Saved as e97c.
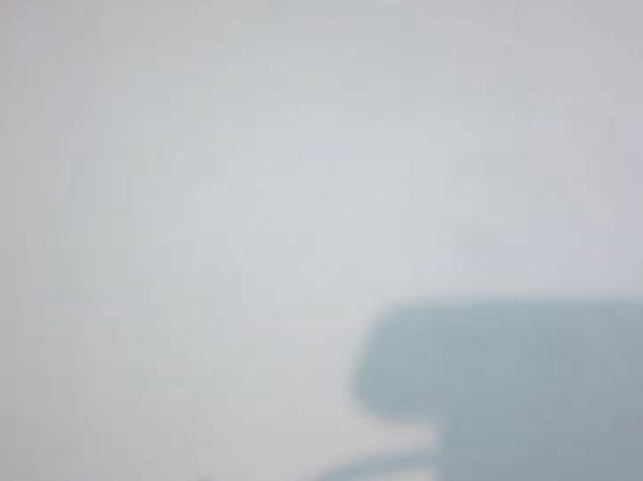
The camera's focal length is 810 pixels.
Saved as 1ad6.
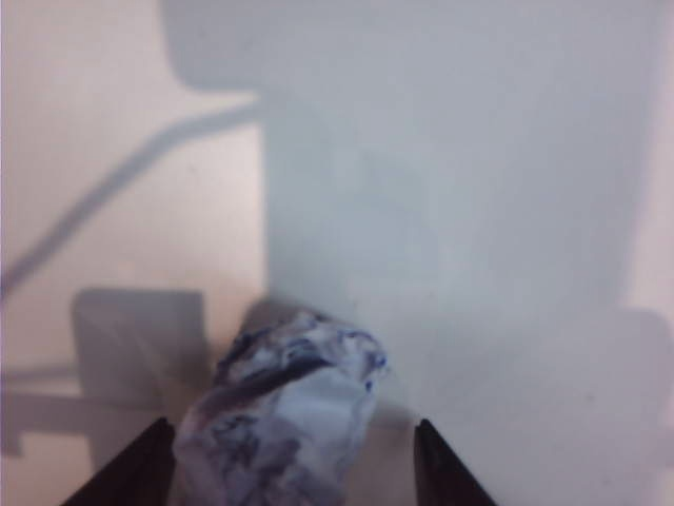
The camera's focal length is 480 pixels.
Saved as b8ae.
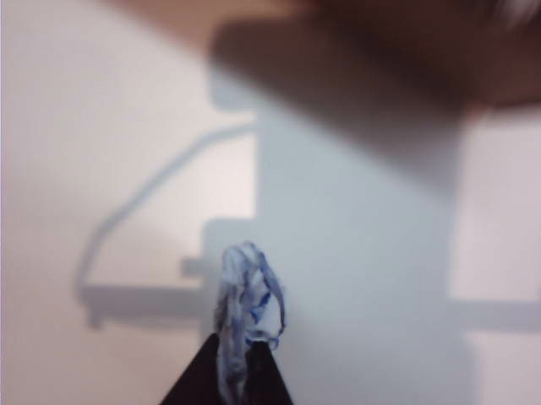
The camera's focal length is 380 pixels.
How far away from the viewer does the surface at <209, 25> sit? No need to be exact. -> 13cm
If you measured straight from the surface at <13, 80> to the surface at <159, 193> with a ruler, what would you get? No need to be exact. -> 6cm
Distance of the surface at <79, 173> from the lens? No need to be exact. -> 14cm
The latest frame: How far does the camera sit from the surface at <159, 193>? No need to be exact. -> 14cm
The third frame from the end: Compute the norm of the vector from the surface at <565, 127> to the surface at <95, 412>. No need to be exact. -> 14cm
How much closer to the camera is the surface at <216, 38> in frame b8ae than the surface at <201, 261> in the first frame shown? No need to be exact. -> 8cm
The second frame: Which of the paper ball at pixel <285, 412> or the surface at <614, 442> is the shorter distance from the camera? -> the paper ball at pixel <285, 412>
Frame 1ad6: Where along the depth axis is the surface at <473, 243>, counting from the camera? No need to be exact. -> 10cm
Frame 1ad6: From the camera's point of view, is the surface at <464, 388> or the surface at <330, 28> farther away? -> the surface at <464, 388>
